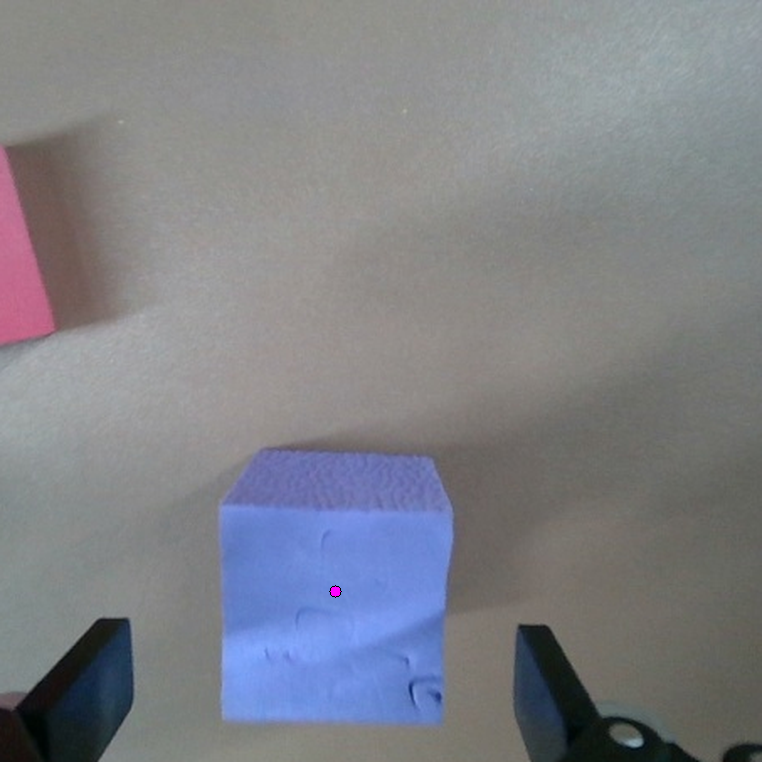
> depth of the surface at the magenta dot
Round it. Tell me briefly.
Estimated at 17 cm.
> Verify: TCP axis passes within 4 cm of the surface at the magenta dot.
Yes
